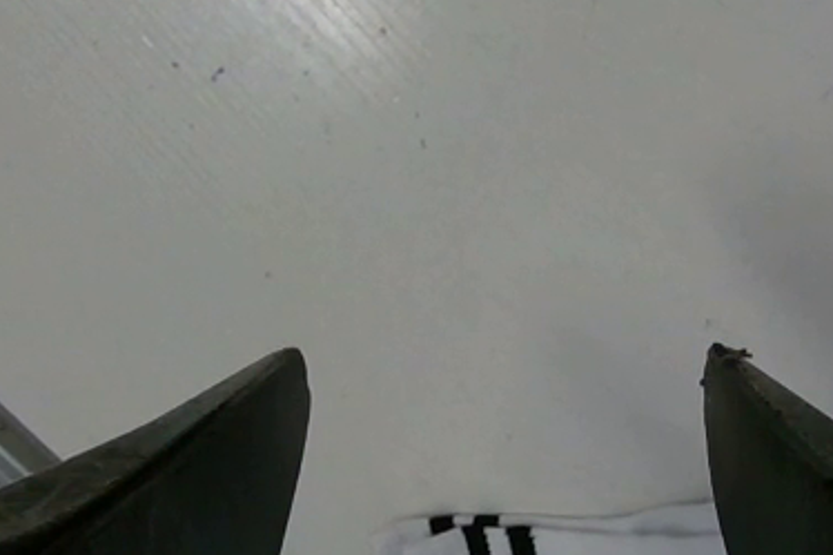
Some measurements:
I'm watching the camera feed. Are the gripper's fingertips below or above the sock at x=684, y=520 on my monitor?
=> above
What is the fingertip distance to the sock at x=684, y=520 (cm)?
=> 20.2
